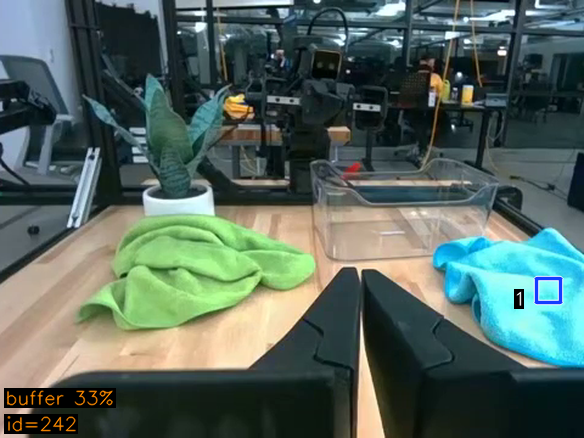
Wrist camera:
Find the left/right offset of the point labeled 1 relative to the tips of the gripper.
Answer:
Right by 22.7 cm
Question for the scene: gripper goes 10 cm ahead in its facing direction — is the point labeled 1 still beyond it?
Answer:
Yep
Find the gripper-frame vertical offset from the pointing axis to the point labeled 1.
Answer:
Down by 17.0 cm
